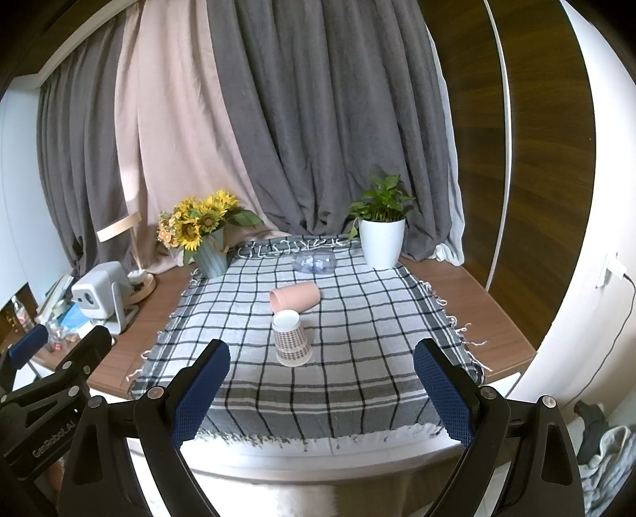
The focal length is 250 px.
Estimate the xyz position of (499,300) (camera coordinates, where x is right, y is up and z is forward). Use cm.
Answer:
(46.5, -7.3, 51.3)

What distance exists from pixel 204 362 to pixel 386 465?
68.5 cm

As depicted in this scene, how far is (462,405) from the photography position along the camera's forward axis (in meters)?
0.063

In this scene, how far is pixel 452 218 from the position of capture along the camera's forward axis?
2.247 ft

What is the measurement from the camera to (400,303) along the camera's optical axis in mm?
564

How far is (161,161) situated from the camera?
644 mm

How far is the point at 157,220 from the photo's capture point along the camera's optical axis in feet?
2.646

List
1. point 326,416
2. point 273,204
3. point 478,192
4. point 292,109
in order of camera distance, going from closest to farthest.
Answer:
point 326,416
point 478,192
point 292,109
point 273,204

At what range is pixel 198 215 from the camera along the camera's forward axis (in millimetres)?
610

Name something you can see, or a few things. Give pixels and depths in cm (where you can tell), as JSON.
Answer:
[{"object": "patterned paper cup", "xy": [292, 338], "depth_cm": 41.1}, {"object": "pink cup", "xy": [295, 296], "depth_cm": 54.3}, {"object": "clear plastic cup", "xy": [314, 263]}, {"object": "sunflower vase", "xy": [207, 239], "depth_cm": 67.5}, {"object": "checked cloth", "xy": [358, 358], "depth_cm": 43.8}, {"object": "white plant pot", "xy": [382, 239], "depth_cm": 65.9}]

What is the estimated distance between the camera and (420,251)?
73.2 cm

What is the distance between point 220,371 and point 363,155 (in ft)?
2.455

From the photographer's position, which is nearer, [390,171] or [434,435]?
[434,435]

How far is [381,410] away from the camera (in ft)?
1.193

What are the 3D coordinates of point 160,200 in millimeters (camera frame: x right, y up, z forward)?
(-570, 257, 708)

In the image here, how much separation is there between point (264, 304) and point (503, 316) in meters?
0.612

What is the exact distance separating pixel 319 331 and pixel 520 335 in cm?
47.6

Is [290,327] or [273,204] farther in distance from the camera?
[273,204]
